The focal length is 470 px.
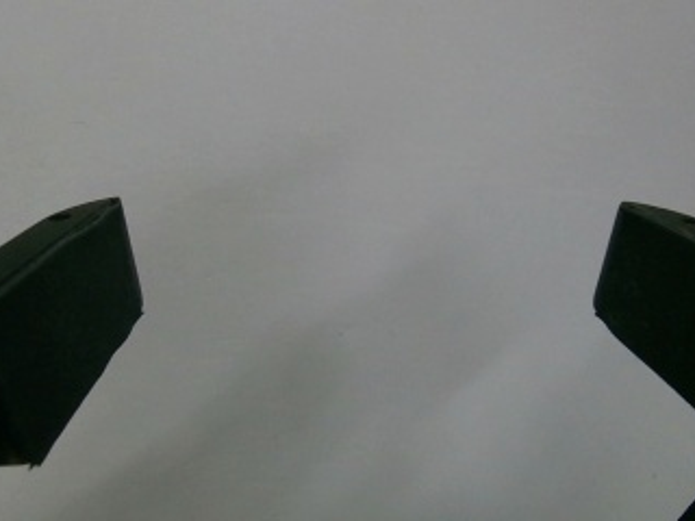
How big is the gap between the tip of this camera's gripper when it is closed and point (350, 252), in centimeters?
6.1

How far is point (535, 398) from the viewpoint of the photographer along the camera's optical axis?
151 mm

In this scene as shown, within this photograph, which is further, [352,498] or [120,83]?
[120,83]

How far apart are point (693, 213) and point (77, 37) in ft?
0.897

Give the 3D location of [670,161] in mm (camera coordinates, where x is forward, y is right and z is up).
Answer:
(203, 139, 43)

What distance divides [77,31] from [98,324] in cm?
19.3

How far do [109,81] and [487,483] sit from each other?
0.208m

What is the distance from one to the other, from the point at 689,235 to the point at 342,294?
0.107 metres

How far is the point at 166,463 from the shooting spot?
13.3cm

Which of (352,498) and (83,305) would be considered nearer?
(83,305)

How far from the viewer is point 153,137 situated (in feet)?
0.608

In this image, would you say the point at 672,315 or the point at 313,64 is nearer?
the point at 672,315

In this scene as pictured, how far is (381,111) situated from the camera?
0.202 metres

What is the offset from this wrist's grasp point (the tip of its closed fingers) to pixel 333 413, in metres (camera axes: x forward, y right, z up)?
(0.035, -0.008, -0.051)

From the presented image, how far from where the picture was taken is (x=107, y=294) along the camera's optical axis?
0.257 feet

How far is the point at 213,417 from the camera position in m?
0.139

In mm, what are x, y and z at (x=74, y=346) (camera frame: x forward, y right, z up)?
(70, -41, -13)

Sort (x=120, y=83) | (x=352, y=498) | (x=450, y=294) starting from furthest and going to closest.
(x=120, y=83) → (x=450, y=294) → (x=352, y=498)

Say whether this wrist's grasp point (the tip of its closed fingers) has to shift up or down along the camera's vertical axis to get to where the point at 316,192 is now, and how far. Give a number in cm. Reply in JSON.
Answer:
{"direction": "up", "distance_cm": 2.1}

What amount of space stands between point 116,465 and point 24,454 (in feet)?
0.264

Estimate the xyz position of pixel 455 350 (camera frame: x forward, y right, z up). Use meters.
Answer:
(0.156, 0.035, -0.030)

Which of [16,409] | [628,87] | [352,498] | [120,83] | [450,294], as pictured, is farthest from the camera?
[628,87]

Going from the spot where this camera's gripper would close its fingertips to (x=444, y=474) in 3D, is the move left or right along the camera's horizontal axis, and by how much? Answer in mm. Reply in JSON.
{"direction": "right", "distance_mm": 25}

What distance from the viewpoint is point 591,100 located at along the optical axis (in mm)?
216

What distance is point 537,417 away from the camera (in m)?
0.148

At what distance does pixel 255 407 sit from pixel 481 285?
0.286 feet

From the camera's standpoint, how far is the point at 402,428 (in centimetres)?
14.3
